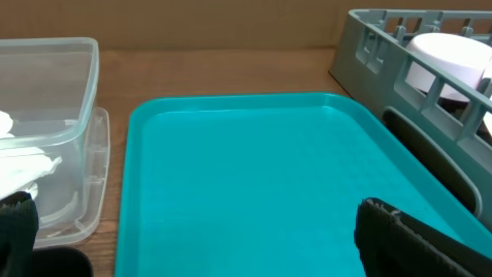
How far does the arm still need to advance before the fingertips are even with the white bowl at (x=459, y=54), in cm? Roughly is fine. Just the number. 30
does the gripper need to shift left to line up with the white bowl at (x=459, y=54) No
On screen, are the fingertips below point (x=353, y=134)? Yes
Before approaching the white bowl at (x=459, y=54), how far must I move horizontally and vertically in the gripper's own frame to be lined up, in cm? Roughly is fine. 31 to the right, 6 down
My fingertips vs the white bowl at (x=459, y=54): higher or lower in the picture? Lower
